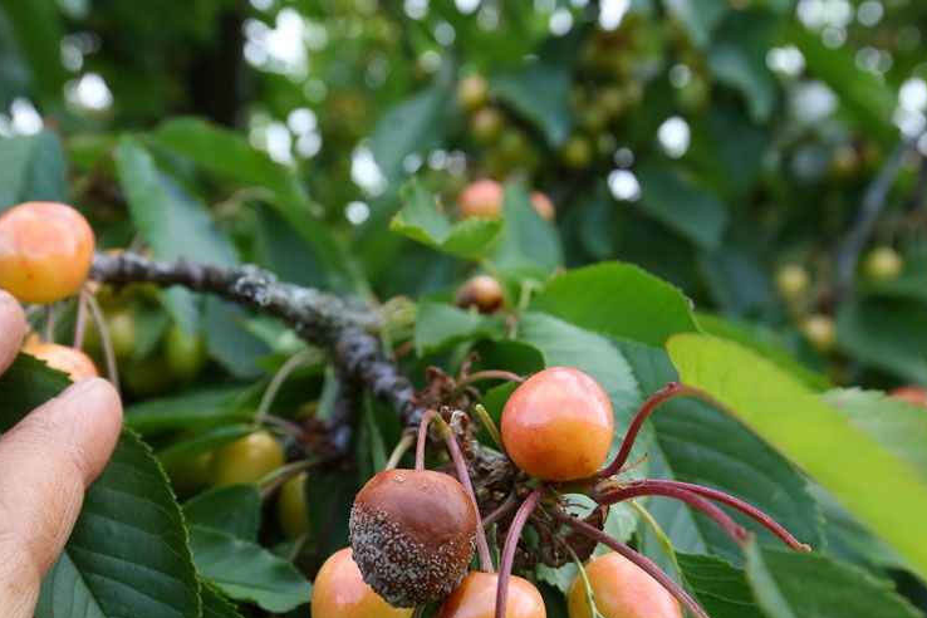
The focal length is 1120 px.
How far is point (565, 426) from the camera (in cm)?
17.3
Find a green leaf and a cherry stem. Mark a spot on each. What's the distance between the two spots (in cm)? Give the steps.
Green leaf: at (103, 555), depth ≈ 19.8 cm
Cherry stem: at (700, 493), depth ≈ 17.7 cm
Offset across the image ≈ 10.0 cm
Depth offset = 19.8 − 17.7 = 2.1 cm
Straight-line distance = √(offset across the image² + depth offset²) = √(10.0² + 2.1²) = 10.2 cm
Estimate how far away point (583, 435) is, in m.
0.173
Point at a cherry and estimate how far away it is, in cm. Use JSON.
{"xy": [412, 534], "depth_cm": 16.0}
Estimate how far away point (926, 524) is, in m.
0.123
